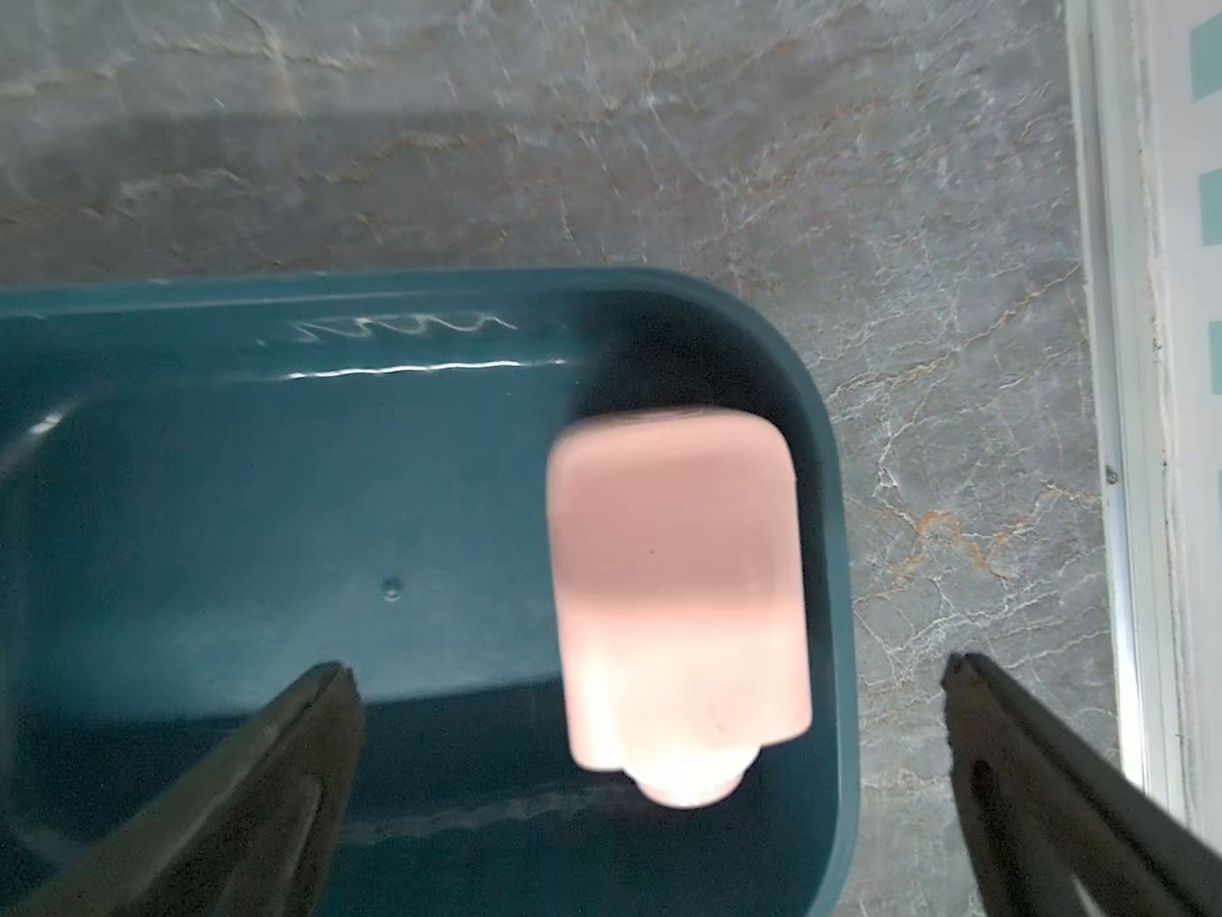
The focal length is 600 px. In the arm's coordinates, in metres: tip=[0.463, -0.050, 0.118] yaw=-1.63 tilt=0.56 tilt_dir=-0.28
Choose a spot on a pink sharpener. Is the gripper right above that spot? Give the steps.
Pink sharpener: at (676, 602)
Going straight down, the gripper lands at: (631, 648)
Gap right in the image ~ 0.010 m
Gap up in the image ~ 0.009 m
Image right, in the arm's axes = (cos(yaw), sin(yaw)) = (cos(-1.63), sin(-1.63)) = (-0.059, -0.998)
Image up, in the arm's axes = (-sin(yaw), cos(yaw)) = (0.998, -0.059)
Move = gap right * image right + gap up * image up = 0.010 * (-0.059, -0.998) + 0.009 * (0.998, -0.059) = (0.008, -0.011) m
New position = tip + move = (0.463, -0.050) + (0.008, -0.011) = (0.471, -0.061) m
Length of the move = sqrt(0.008**2 + (-0.011)**2) = 0.014 m
Lined up (within 0.02 m)? 0.014 < 0.02, so yes
